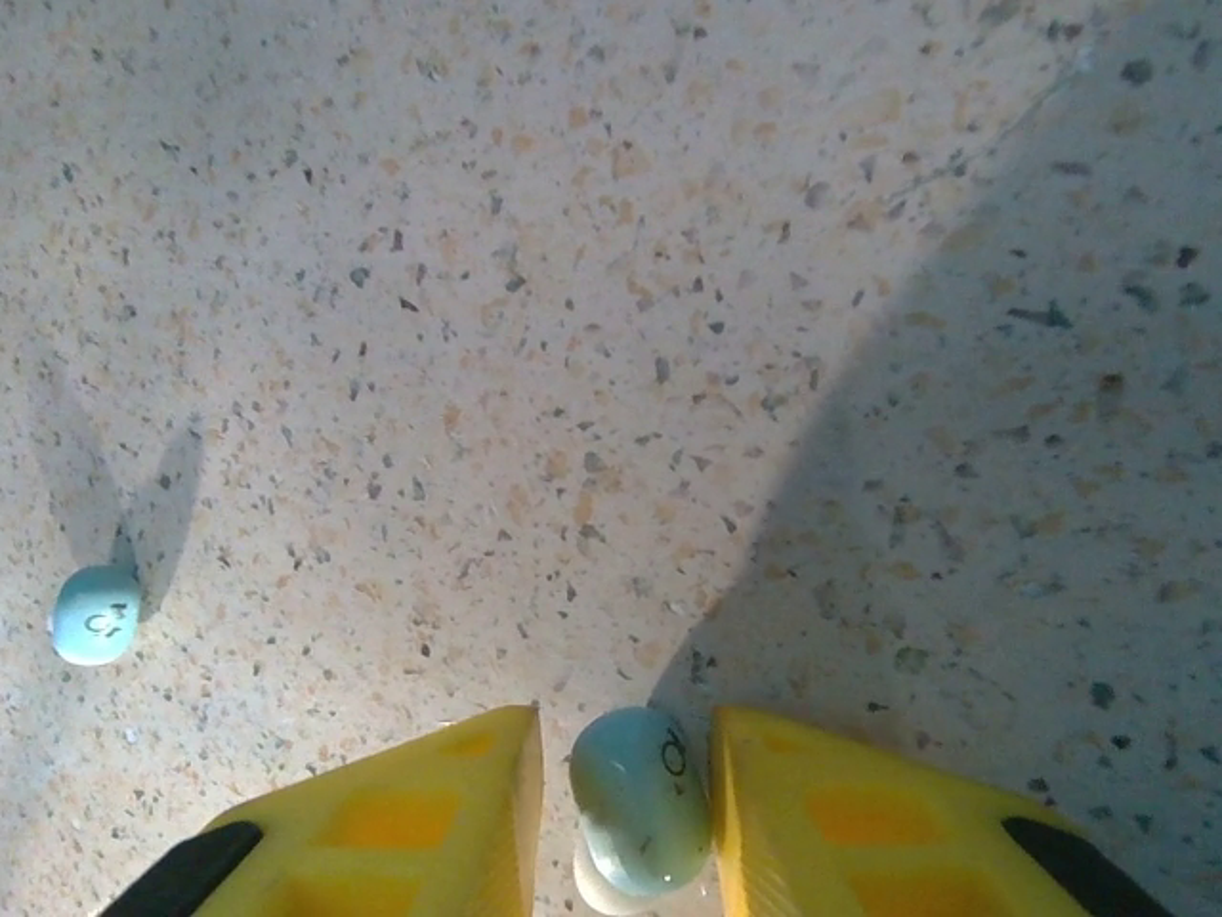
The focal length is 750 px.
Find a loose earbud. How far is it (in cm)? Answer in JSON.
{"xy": [94, 616], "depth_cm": 15.1}
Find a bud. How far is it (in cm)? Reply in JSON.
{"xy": [634, 780], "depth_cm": 8.9}
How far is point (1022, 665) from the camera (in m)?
0.076
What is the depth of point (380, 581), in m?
0.124
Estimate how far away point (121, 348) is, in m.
0.159
